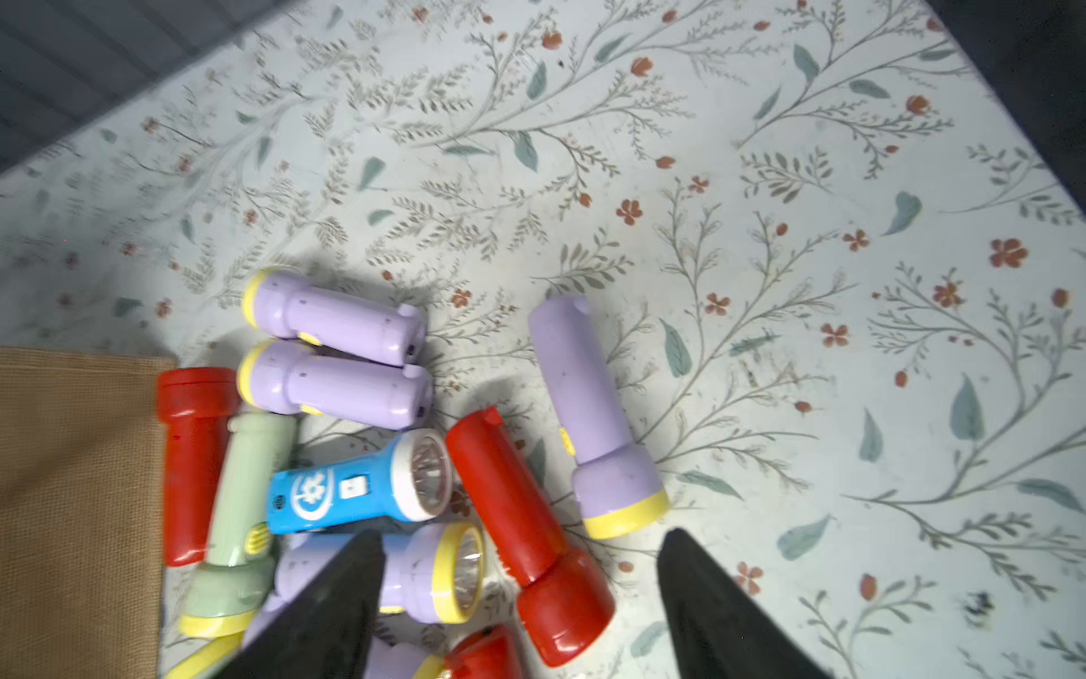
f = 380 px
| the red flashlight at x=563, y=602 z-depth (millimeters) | 187 |
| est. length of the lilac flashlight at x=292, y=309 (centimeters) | 12.5 |
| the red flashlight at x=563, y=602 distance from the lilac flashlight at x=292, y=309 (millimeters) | 235 |
